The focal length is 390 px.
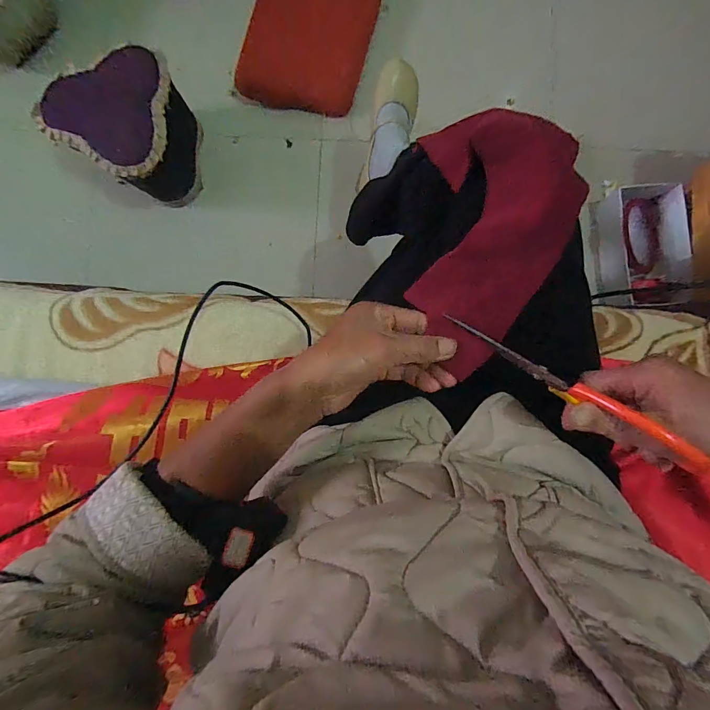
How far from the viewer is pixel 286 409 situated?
28.9 centimetres

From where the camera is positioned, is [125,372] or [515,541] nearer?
[515,541]

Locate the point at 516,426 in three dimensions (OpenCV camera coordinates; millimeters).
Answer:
(134, 59, 324)

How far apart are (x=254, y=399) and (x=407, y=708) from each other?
8.54 inches

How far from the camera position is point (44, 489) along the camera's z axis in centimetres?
46.9

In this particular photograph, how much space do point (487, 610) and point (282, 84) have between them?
1200mm

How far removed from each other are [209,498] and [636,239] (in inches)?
45.46

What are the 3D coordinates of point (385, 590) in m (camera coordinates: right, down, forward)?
(0.012, 0.091, 0.150)

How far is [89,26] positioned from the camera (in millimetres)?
1018

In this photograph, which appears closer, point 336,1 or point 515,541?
point 515,541

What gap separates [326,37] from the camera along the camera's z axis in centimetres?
97.1

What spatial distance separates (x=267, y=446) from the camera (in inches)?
11.54

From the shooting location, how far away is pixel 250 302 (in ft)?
1.867

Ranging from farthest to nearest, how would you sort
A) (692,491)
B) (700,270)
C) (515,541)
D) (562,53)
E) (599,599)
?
(562,53), (700,270), (692,491), (515,541), (599,599)

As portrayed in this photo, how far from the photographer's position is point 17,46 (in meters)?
1.010

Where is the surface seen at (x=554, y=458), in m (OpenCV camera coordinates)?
(0.166, 0.086, 0.324)

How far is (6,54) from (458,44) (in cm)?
124.3

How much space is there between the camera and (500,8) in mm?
1152

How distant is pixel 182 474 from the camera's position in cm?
27.9

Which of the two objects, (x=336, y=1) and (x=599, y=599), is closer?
(x=599, y=599)

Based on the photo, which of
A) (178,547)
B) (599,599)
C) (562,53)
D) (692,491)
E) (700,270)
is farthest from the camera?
(562,53)

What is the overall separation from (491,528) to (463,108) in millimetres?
1474

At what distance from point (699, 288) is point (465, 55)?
95.4 cm
